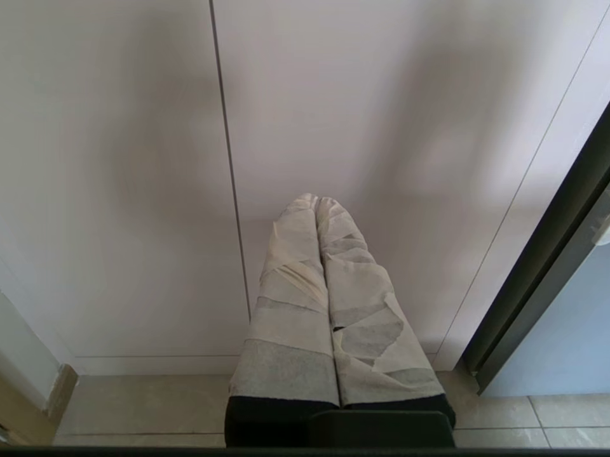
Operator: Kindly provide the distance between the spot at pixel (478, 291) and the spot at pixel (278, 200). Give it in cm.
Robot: 48.4cm
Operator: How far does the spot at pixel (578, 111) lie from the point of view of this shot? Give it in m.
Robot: 0.602m
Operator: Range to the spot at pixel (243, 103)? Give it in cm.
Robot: 54.1cm
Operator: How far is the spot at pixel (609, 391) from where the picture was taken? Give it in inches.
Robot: 42.4in
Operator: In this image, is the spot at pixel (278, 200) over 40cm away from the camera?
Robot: yes
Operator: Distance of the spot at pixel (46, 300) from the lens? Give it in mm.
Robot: 764mm
